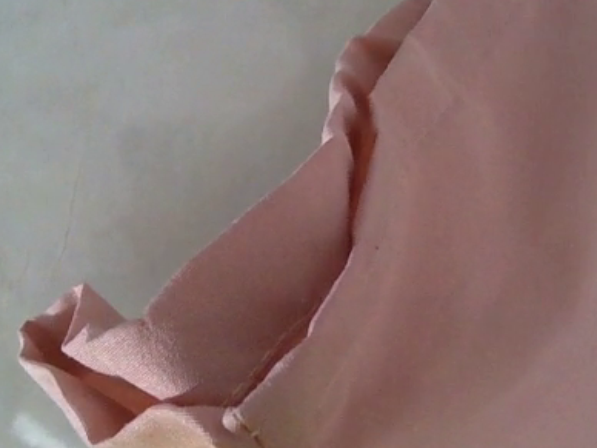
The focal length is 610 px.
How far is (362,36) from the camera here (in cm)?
20.7

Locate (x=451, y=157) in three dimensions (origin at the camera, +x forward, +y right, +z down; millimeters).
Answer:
(189, 47, -20)

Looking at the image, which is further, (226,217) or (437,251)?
(226,217)

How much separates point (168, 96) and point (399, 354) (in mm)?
110

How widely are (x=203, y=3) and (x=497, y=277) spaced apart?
129mm

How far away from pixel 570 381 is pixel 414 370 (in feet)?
0.183

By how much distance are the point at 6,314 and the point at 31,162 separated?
2.01 inches

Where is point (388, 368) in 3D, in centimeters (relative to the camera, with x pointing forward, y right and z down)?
(17.9, 2.7, 4.3)

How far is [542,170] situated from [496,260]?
0.033 metres

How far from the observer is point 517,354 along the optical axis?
0.193 meters

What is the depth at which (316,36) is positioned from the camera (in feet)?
0.679

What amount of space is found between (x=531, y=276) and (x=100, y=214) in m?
0.141

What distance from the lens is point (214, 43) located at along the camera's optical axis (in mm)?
200

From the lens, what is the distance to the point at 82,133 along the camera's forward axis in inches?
7.64

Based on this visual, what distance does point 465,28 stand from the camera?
0.644 feet

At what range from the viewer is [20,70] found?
188mm

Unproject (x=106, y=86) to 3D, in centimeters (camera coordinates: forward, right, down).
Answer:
(19.4, -6.2, -4.4)

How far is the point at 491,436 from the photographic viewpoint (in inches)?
7.50

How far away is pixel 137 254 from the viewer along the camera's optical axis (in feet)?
0.661
